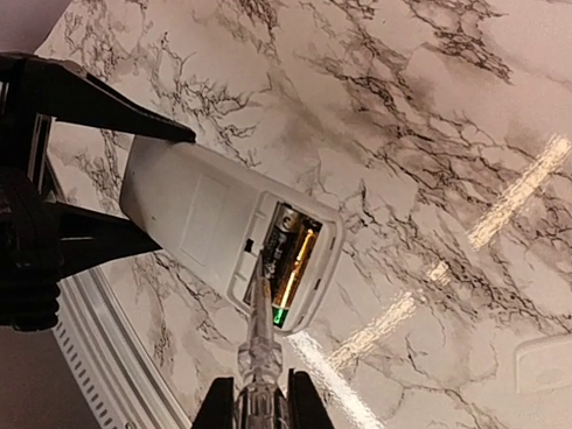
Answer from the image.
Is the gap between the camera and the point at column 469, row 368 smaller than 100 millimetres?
nope
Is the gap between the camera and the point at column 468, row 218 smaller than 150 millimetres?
nope
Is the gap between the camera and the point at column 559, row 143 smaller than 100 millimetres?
nope
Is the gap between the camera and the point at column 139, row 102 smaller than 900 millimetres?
yep
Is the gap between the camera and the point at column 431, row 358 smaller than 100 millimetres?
nope
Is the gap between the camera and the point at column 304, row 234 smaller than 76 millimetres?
nope
